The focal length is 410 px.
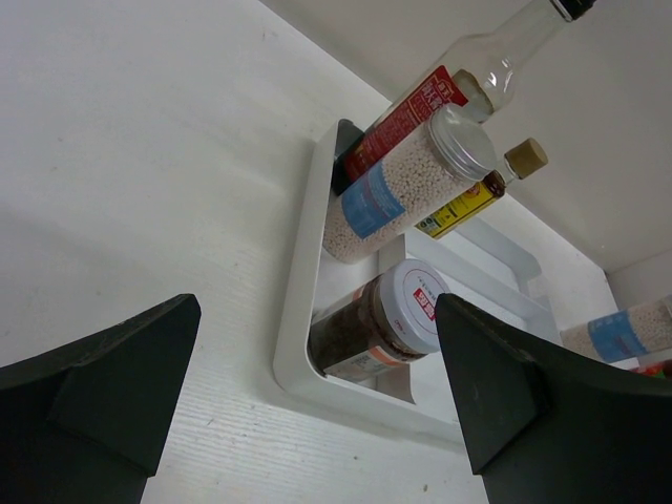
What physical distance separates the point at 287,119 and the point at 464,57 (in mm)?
188

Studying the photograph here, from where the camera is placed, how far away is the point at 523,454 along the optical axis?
82 mm

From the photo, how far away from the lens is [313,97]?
1.547ft

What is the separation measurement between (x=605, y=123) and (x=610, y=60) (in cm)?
10.4

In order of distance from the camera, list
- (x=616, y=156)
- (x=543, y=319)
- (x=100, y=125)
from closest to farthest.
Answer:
(x=100, y=125)
(x=543, y=319)
(x=616, y=156)

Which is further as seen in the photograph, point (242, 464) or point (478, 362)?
point (242, 464)

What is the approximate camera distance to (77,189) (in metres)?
0.257

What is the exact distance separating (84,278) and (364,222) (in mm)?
199

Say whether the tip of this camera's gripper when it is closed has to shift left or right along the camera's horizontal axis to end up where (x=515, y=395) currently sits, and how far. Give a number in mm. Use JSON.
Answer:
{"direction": "right", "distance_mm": 44}

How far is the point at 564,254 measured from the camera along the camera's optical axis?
74.1 cm

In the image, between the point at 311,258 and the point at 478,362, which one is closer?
the point at 478,362

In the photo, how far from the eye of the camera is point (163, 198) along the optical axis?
0.955 ft

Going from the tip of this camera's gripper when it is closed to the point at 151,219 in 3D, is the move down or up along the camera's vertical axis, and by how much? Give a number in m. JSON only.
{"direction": "up", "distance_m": 0.042}

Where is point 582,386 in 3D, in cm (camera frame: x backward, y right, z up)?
(-6.3, 4.0, -2.0)

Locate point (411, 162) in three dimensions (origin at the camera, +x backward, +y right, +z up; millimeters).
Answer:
(-289, 58, 67)

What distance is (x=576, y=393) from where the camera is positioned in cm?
6.4

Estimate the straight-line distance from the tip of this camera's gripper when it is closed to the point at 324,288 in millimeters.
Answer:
195

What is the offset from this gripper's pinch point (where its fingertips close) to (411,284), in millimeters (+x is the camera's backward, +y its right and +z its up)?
(-108, 57, 0)

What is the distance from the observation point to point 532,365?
0.080m

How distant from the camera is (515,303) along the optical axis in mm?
503

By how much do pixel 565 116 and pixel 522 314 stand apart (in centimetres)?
32.2

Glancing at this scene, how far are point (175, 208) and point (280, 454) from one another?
0.598ft

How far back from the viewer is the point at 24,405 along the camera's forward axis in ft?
0.218

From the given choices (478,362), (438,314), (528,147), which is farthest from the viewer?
(528,147)

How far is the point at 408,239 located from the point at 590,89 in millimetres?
398

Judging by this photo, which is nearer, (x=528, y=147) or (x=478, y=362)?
(x=478, y=362)

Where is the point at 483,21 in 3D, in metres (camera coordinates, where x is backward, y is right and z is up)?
(-0.523, 0.200, 0.305)
